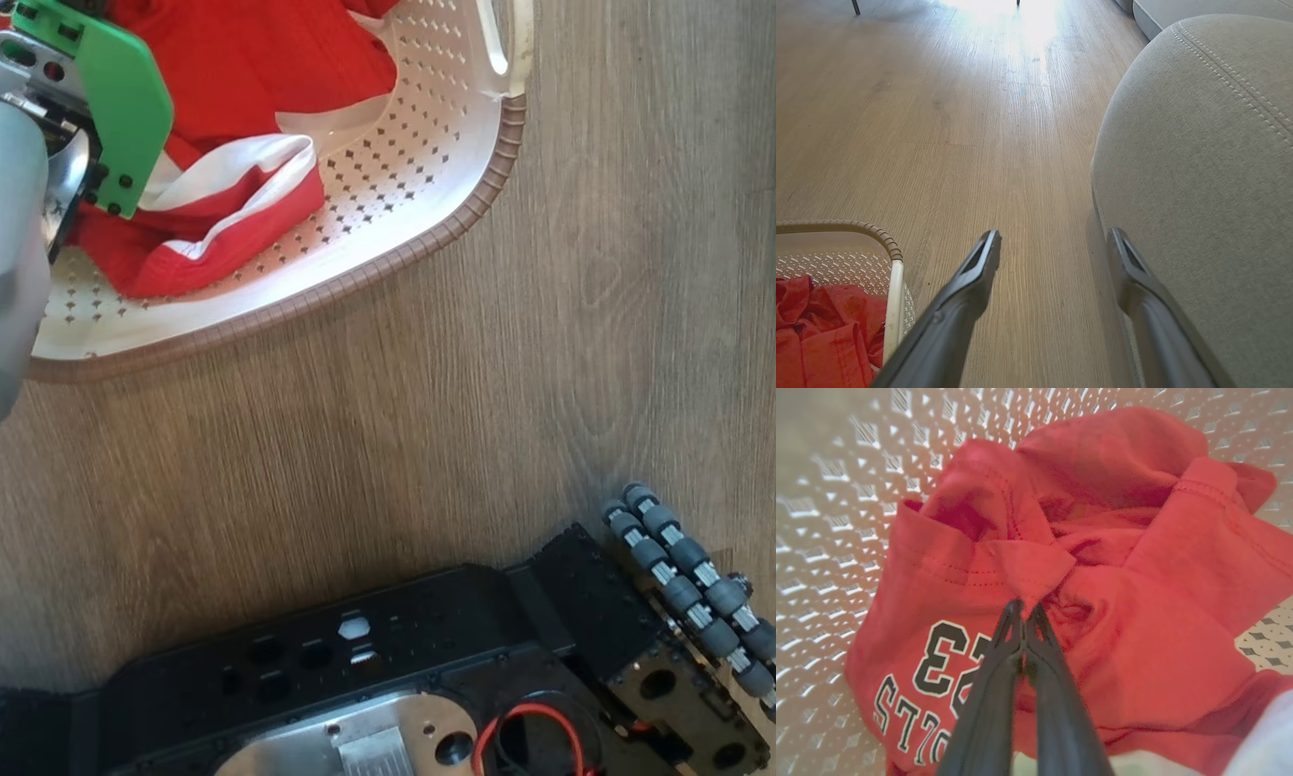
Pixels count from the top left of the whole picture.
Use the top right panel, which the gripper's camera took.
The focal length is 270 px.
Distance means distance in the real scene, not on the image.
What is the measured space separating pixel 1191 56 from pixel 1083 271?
1.081ft

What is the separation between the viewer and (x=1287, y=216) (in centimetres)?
13.3

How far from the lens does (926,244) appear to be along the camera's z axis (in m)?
0.440

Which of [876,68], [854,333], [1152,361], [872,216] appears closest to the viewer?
[1152,361]

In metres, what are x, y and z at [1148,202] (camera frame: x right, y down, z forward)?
(0.108, 0.008, 0.245)

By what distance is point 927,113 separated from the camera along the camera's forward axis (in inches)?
26.07

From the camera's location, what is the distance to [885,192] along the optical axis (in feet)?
1.640

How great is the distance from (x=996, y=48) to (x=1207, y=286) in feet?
3.206

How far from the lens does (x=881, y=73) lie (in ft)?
2.493

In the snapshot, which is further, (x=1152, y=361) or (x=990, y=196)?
(x=990, y=196)

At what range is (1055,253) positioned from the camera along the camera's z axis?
17.64 inches

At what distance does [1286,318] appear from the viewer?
0.125 meters

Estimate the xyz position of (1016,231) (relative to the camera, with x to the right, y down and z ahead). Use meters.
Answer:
(-0.032, 0.066, 0.469)

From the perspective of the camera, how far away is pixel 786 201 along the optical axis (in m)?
0.470

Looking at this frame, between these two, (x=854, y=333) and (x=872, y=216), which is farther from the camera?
(x=872, y=216)

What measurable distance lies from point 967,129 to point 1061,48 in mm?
581

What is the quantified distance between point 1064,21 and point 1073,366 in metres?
1.306
